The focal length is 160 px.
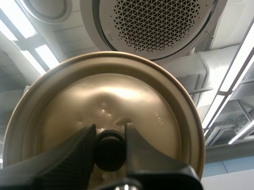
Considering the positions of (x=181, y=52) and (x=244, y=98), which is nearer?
(x=181, y=52)

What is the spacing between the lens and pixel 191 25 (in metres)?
1.086

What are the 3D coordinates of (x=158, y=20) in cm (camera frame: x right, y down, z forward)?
(18.7, -49.1, 101.7)

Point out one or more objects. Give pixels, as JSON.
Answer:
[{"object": "lid", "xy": [155, 115]}]

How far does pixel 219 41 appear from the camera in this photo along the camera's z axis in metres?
1.837

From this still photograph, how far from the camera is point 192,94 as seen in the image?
7.000ft

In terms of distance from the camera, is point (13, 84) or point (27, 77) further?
point (13, 84)

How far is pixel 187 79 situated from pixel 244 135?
3.072 m

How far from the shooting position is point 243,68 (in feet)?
4.918

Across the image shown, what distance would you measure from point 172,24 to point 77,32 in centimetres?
137.6

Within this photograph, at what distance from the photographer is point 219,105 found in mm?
2148

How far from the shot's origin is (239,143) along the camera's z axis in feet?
15.722

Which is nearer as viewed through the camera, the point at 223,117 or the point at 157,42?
the point at 157,42

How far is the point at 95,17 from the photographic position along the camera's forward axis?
0.973 meters

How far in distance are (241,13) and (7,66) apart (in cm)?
295.7

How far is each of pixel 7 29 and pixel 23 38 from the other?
8.4cm

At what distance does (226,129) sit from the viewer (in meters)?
3.612

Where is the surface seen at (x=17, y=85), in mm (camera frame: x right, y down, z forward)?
(-1840, -152, 2487)
